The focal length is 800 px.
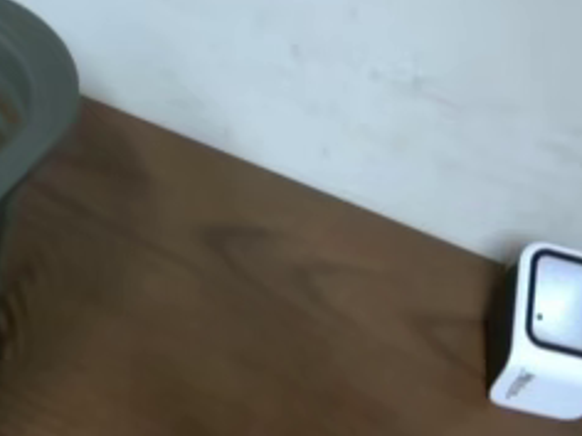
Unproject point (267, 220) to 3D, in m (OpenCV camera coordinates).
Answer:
(-0.021, 0.003, 0.714)

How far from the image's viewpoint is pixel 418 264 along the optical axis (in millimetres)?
731

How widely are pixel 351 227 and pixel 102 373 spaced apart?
27.0 centimetres

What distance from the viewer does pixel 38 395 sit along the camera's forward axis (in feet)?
1.824

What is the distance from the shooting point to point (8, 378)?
55.8cm

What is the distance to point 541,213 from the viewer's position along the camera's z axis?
704 millimetres

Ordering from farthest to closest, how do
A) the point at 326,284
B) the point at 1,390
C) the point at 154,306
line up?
the point at 326,284 → the point at 154,306 → the point at 1,390

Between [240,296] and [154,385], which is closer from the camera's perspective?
[154,385]

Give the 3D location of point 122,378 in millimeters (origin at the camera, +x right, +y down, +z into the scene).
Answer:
(-124, 118, 581)

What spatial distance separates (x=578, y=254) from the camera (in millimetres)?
661

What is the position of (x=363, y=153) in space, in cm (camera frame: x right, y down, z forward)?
(6.3, -5.5, 71.0)

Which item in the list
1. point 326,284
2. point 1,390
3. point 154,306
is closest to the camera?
point 1,390

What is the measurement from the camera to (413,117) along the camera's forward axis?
0.671m

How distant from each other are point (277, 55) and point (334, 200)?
0.155 m

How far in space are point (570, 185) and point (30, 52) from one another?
1.537ft

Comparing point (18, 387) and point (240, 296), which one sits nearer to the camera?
point (18, 387)

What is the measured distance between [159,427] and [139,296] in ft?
0.367

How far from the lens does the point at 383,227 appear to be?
748 millimetres

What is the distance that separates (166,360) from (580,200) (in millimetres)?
370

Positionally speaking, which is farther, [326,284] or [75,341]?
[326,284]

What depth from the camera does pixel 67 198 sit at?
0.671 meters

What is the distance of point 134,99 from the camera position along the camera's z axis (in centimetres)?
73.7

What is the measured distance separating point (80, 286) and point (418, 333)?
0.283 m
